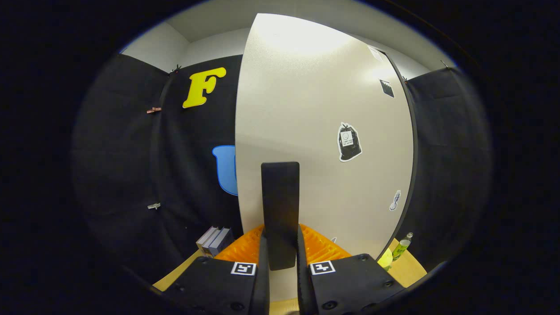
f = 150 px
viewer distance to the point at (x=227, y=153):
700 mm.
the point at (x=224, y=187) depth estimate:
702 mm.
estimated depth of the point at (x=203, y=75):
671 mm.
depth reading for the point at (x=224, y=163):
701 mm.
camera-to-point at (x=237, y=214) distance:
705 mm.
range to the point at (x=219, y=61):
668 mm.
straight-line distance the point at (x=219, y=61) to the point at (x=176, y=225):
1221 mm.
